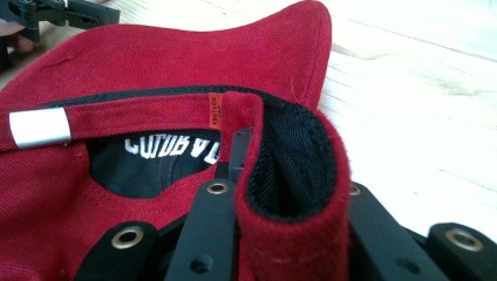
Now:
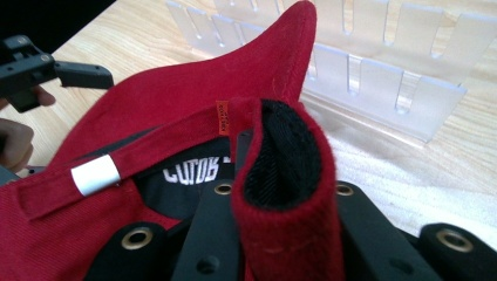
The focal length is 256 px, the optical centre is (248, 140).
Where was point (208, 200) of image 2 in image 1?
on the gripper
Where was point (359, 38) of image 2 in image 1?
out of view
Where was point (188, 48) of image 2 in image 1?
out of view
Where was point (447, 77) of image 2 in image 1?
out of view
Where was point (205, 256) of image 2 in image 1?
on the gripper
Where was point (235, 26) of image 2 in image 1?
out of view
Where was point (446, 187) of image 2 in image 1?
out of view
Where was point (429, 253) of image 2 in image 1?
on the gripper
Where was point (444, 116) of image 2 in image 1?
out of view
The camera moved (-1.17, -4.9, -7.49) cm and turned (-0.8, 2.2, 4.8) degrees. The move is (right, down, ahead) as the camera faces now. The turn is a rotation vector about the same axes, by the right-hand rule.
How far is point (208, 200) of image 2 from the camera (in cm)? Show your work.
Match in image 1: it moves with the camera, so can't triangulate
Estimated depth ≈ 7.3 cm
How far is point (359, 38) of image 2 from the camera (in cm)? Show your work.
Match in image 1: out of view, so can't triangulate
Estimated depth ≈ 24.8 cm
